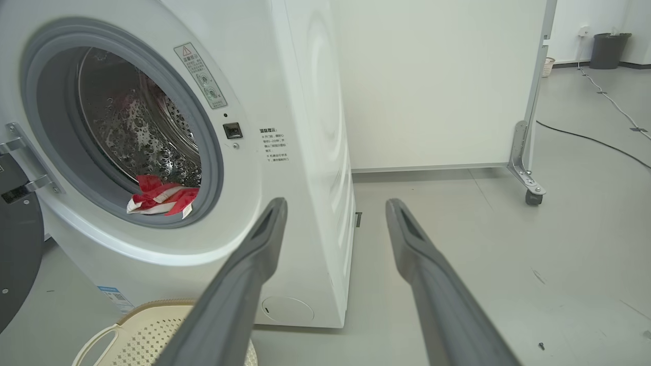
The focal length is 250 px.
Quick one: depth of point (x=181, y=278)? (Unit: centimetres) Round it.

about 52cm

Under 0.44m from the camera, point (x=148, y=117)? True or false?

false

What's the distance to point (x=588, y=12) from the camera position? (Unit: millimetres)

about 2324mm

